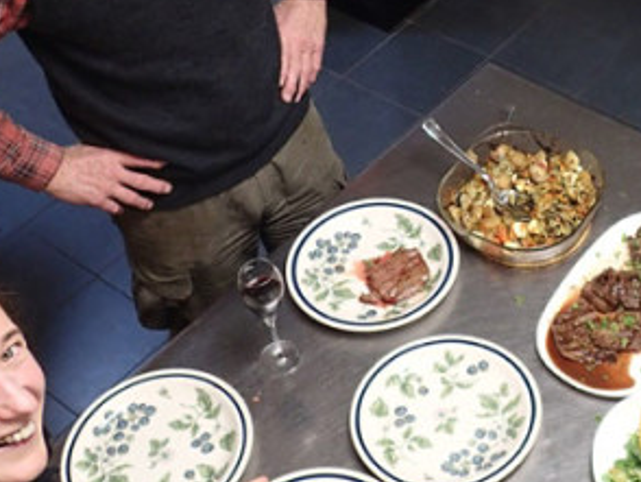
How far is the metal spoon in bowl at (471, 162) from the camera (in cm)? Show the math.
Edges: (421, 126), (530, 214)
Real size ≈ 22.0 cm
Size in pixels = √((530 − 421)² + (214 − 126)²) = 140 px
Focal length ≈ 1300 px
Distance = focal length × real size / size in pixels = 1300 × 22.0 / 140 = 204.3 cm
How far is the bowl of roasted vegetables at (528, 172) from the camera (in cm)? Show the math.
Edges: (435, 193), (603, 193)
Real size ≈ 26.3 cm
Size in pixels = 603 − 435 = 168 px
Distance = focal length × real size / size in pixels = 1300 × 26.3 / 168 = 203.5 cm
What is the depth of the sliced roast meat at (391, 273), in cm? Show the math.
Edges: (366, 289), (428, 265)
Real size ≈ 10.3 cm
Size in pixels = √((428 − 366)² + (289 − 265)²) = 66 px
Distance = focal length × real size / size in pixels = 1300 × 10.3 / 66 = 202.9 cm
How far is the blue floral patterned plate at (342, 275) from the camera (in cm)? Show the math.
Edges: (284, 263), (460, 263)
Real size ≈ 27.7 cm
Size in pixels = 460 − 284 = 176 px
Distance = focal length × real size / size in pixels = 1300 × 27.7 / 176 = 204.6 cm
